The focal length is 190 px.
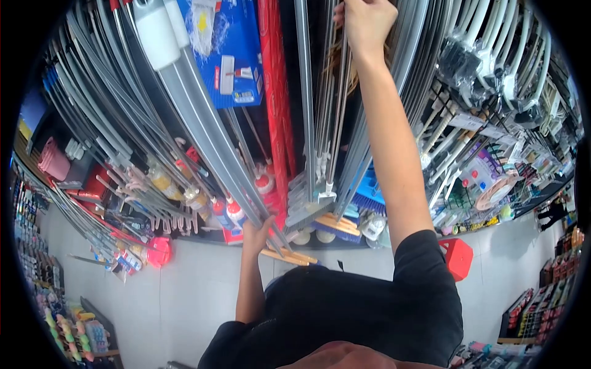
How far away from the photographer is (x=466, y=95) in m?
0.297

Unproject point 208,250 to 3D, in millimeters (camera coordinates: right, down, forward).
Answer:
(-852, 602, 1543)

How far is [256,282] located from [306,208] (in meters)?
0.484

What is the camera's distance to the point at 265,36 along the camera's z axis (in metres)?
0.299

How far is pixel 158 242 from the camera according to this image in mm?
1453

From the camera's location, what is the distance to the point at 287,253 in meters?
1.060

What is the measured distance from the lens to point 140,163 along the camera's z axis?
71.1 centimetres

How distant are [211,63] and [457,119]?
51.7 centimetres

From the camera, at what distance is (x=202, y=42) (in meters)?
0.248

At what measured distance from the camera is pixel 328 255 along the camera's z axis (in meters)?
1.529

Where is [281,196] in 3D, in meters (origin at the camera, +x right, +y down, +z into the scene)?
(-0.086, 0.050, 0.848)

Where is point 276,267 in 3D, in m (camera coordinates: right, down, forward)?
(-0.211, 0.702, 1.504)

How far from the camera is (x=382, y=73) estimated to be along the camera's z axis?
198 mm

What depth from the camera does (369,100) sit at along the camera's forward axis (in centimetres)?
24.0

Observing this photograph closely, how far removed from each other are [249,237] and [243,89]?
14.04 inches
